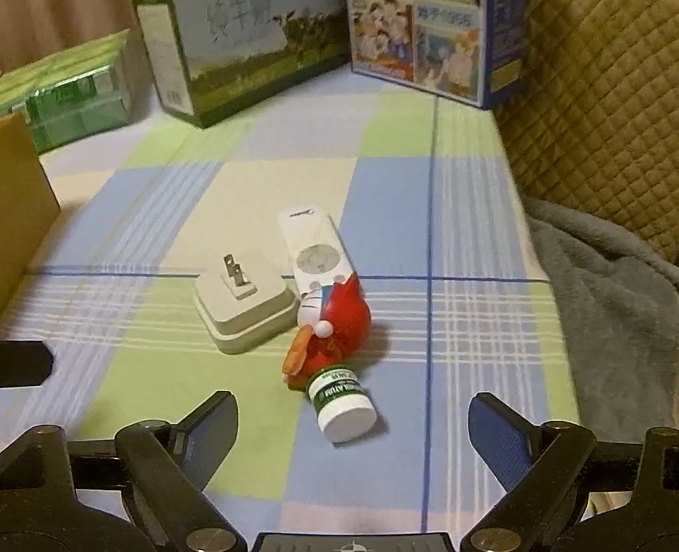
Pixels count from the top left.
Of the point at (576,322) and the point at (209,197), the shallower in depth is the point at (209,197).
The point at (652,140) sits 61 cm from the camera.
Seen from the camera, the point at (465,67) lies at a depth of 52 cm.
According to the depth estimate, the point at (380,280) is 35 cm from the camera.
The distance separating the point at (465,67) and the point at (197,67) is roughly 32 cm.
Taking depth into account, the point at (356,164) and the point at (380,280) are 17 cm apart.
